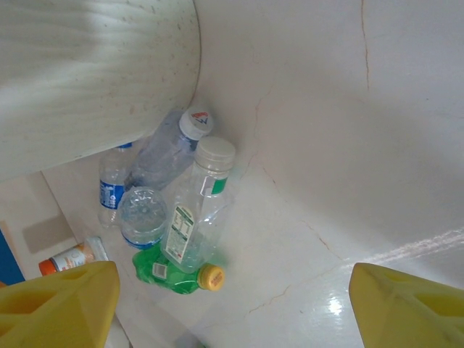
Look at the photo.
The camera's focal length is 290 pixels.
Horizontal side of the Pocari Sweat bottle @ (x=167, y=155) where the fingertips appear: right
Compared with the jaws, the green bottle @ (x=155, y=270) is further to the left in the image.
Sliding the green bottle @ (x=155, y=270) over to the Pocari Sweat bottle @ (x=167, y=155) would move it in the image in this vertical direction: up.
